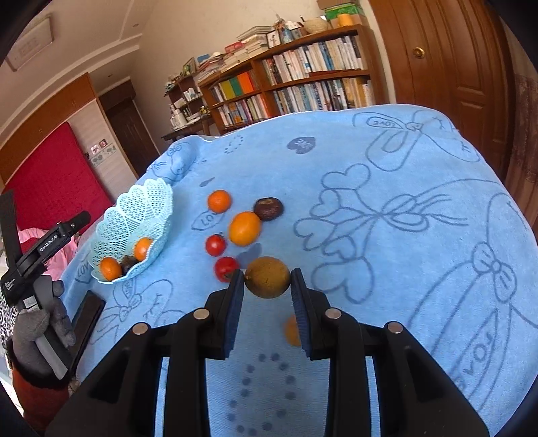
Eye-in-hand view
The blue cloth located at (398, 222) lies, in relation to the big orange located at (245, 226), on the right side of it in the image.
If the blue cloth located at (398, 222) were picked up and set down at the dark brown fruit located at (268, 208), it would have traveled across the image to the left.
